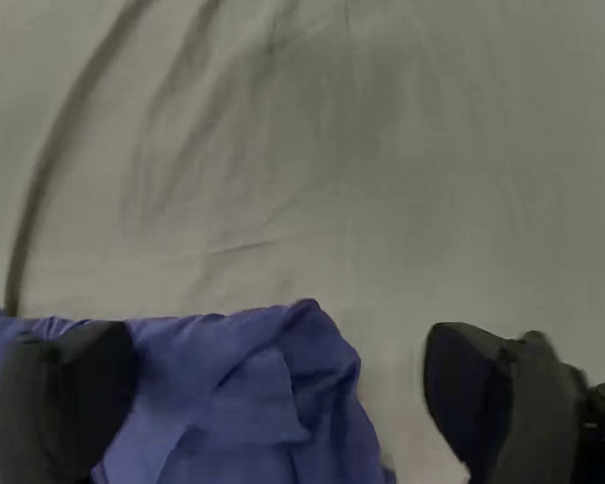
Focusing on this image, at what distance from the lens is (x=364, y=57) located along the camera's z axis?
0.17 m

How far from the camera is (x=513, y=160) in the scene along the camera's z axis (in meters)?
0.17

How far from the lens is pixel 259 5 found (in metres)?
0.17

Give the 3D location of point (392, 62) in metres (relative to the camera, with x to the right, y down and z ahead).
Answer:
(0.056, -0.104, 0.167)

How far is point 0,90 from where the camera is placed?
0.516 ft

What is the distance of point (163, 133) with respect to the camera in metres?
0.16

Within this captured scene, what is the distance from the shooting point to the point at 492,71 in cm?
17.1

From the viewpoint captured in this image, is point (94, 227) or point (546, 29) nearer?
point (94, 227)

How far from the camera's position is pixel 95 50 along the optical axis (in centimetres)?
16.2

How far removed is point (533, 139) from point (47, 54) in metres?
0.36

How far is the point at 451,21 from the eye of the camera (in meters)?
0.17

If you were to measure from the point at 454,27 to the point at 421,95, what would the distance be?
7.2 cm

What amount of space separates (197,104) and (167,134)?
0.02 m

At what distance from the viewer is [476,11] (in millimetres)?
176

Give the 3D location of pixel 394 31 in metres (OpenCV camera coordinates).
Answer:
(0.062, -0.130, 0.170)

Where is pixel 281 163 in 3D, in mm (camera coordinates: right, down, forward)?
(-10, -39, 158)

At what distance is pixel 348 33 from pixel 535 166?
15.0cm

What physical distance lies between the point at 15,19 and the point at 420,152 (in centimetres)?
36.6

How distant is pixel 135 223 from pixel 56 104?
10.8 cm
